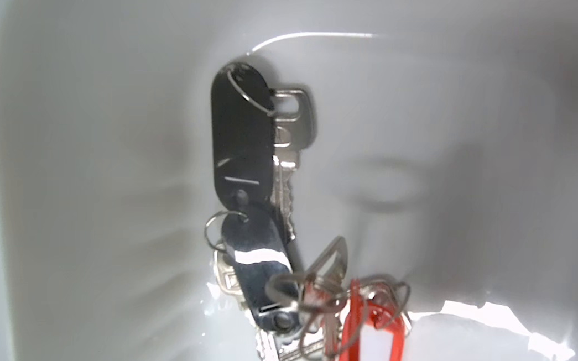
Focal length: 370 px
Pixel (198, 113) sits 13.0 cm from the camera.
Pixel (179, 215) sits 13.1 cm from the camera.
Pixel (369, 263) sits 12.6 cm from the camera.
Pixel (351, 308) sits 12.3 cm from the camera.
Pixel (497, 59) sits 10.1 cm from the camera.
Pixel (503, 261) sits 11.1 cm from the camera.
